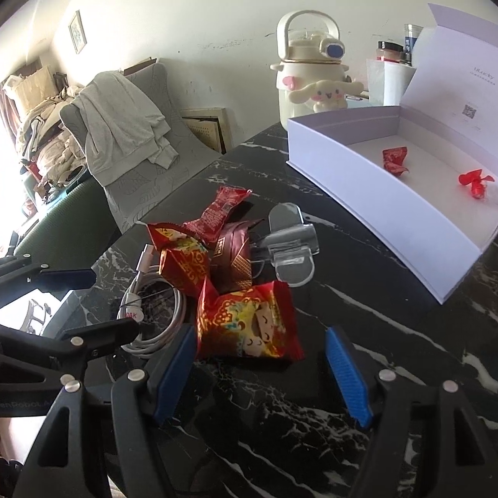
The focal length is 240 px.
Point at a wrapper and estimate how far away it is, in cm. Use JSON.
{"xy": [250, 322], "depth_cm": 11.6}
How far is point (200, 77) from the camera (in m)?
0.648
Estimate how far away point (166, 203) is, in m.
0.238
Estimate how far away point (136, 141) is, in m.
0.622
